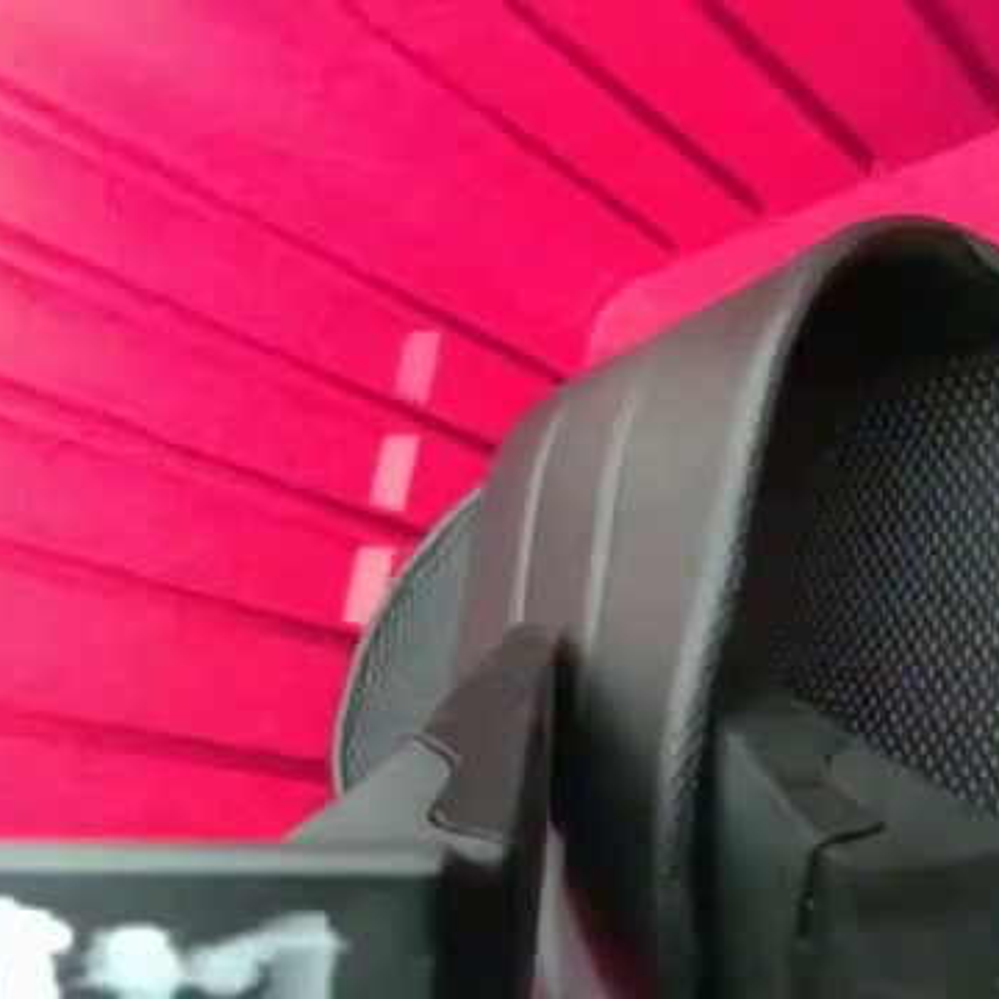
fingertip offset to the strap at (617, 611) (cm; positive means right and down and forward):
(0.1, -1.3, -1.3)
